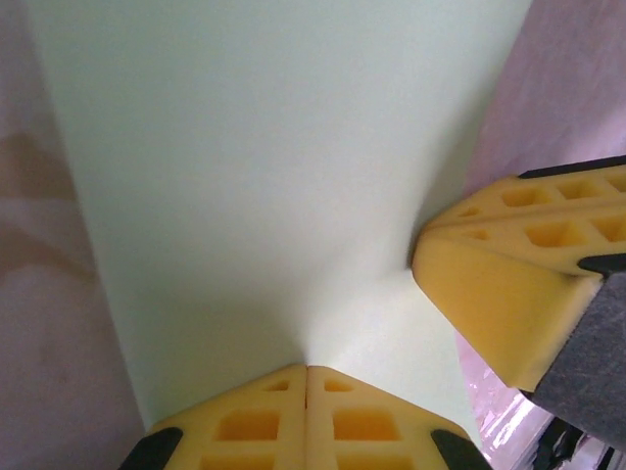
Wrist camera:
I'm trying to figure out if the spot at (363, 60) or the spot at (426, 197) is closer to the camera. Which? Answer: the spot at (363, 60)
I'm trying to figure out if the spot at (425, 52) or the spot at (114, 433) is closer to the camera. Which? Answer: the spot at (114, 433)
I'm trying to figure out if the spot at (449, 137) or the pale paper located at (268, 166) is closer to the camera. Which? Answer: the pale paper located at (268, 166)
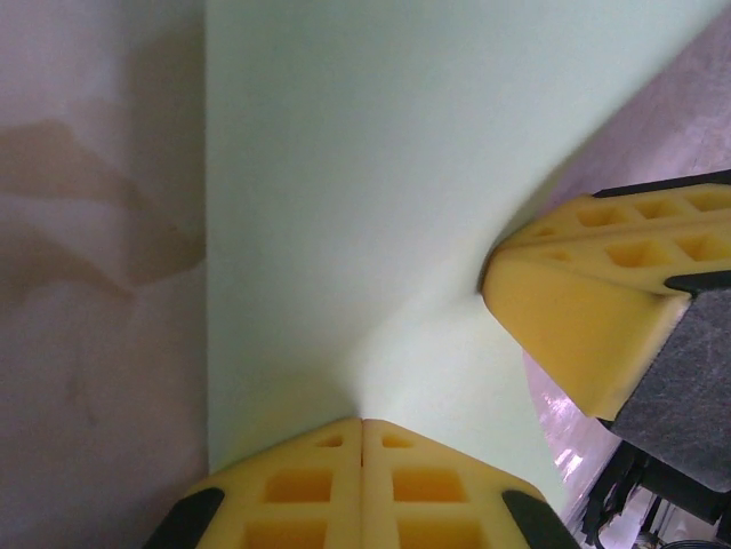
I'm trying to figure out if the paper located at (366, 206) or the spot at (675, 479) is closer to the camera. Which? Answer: the paper located at (366, 206)
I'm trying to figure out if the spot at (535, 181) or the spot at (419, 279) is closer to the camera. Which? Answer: the spot at (419, 279)
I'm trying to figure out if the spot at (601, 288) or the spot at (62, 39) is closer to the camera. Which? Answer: the spot at (62, 39)
